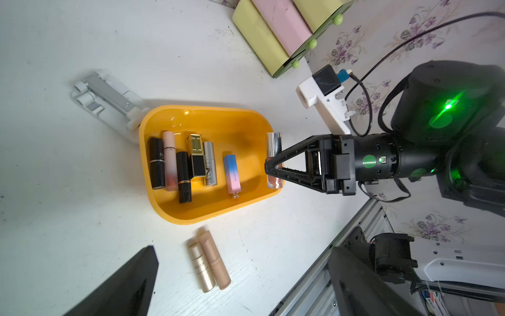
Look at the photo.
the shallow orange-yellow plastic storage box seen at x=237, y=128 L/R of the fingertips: Left
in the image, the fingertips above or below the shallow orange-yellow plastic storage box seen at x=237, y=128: Below
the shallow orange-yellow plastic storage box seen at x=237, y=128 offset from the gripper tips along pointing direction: 31.7 centimeters
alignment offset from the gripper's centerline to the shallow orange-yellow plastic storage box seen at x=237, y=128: Left 2.6 centimeters / down 4.1 centimeters
